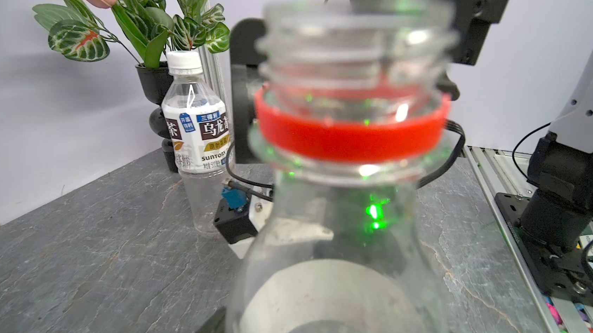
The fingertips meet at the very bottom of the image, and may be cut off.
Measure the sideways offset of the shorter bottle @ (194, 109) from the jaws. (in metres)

0.131 m left

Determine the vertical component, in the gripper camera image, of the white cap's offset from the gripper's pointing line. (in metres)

0.083 m up

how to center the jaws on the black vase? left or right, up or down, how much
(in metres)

0.261 m left; 0.061 m up

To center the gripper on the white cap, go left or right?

left

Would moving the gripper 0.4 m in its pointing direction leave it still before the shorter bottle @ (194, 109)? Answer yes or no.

no

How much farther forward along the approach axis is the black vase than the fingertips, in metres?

0.347 m

